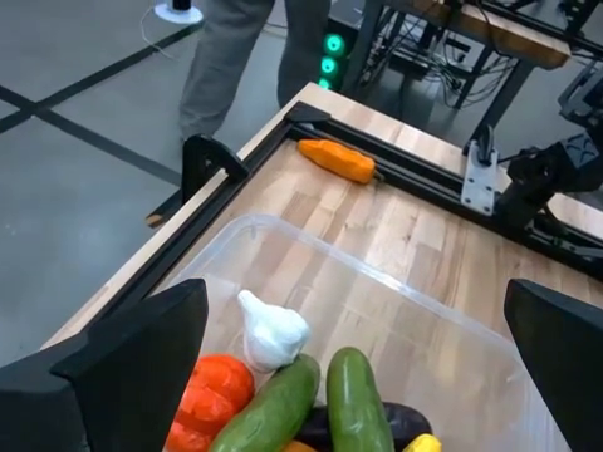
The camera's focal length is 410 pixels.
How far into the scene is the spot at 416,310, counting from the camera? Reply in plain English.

The spot at 416,310 appears at a camera distance of 30.1 cm.

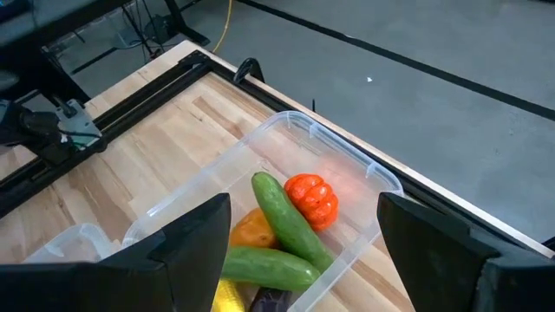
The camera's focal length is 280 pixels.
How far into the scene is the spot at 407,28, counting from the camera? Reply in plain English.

The spot at 407,28 appears at a camera distance of 212.8 cm.

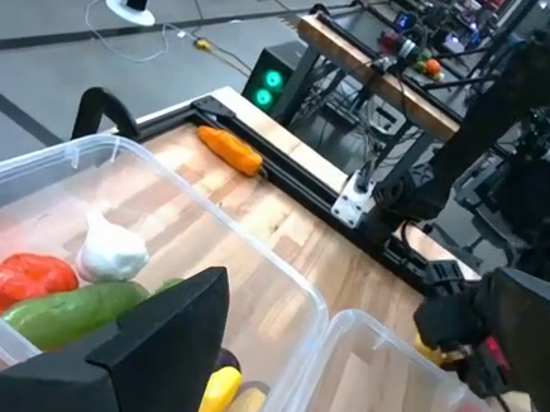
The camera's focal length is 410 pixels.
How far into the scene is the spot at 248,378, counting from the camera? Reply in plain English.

The spot at 248,378 appears at a camera distance of 42.8 cm.

